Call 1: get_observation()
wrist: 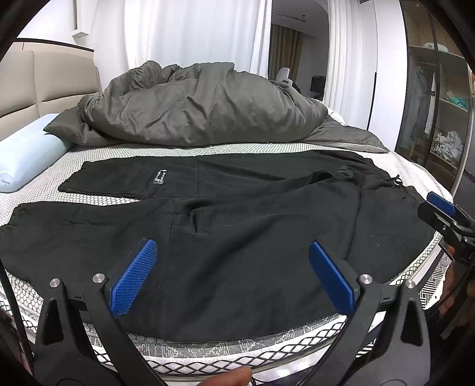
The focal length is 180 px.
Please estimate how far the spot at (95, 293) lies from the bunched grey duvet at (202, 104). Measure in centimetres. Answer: 64.2 cm.
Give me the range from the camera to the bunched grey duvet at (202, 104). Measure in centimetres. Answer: 59.0 cm.
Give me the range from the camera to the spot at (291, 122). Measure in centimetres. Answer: 67.0 cm.
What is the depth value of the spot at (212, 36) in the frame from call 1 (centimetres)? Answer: 133.5 cm.
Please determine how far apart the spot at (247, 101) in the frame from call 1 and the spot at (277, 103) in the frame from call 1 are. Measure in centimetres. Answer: 13.3 cm.
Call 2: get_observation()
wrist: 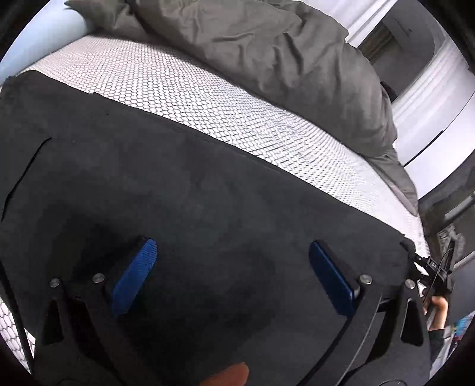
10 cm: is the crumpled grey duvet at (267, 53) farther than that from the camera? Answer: Yep.
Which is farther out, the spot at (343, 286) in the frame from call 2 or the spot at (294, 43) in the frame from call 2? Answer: The spot at (294, 43) in the frame from call 2.
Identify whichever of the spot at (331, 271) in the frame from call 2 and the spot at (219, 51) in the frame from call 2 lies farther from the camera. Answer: The spot at (219, 51) in the frame from call 2.
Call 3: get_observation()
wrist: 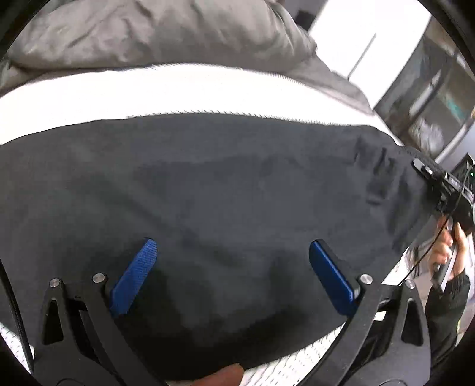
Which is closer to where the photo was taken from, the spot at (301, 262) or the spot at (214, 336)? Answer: The spot at (214, 336).
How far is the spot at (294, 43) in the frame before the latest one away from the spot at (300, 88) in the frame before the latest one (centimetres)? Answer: 14.7 cm.
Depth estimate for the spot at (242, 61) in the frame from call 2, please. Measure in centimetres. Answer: 32.7 cm.
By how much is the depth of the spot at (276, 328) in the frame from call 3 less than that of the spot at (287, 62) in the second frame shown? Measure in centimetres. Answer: 23.9 cm.
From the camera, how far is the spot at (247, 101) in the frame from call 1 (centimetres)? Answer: 62.1 cm.
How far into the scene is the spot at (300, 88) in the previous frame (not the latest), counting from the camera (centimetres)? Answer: 36.9 cm.
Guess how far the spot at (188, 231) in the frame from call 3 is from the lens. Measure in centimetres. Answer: 14.4 cm.
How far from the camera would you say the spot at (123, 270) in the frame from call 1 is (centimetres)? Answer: 7.3 cm.
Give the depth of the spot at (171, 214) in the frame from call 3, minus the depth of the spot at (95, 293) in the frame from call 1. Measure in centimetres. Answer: 9.6 cm.
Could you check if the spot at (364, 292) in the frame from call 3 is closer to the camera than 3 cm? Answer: Nope.
